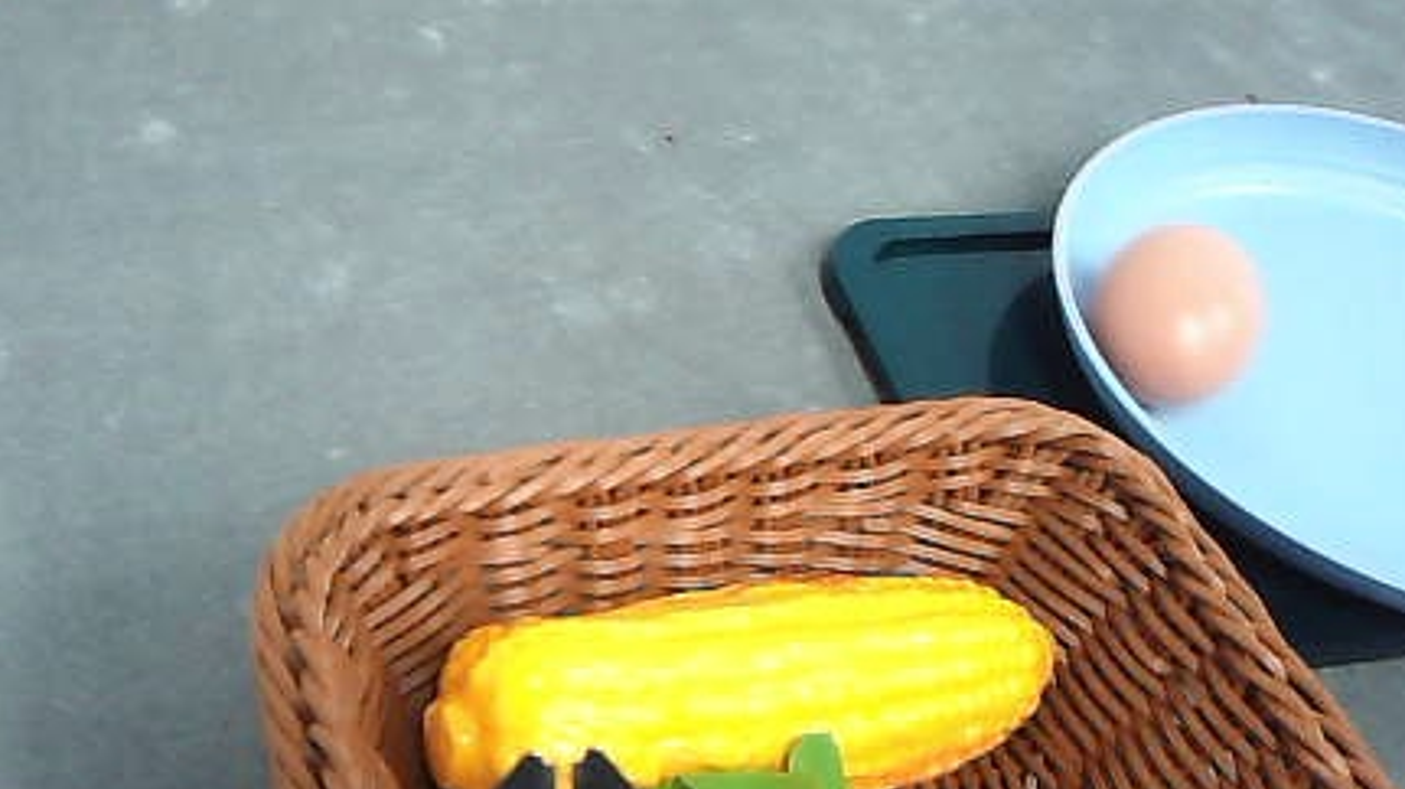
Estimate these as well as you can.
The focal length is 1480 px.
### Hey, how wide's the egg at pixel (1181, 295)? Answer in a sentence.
Width-wise, the egg at pixel (1181, 295) comes in at 4.8 cm.

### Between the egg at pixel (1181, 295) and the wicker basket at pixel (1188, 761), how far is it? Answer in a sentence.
The actual distance between the wicker basket at pixel (1188, 761) and the egg at pixel (1181, 295) is close to 15.7 cm.

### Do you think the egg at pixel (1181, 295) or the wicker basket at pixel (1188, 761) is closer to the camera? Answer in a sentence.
Of the egg at pixel (1181, 295) and the wicker basket at pixel (1188, 761), the one in front from the camera's view is the wicker basket.

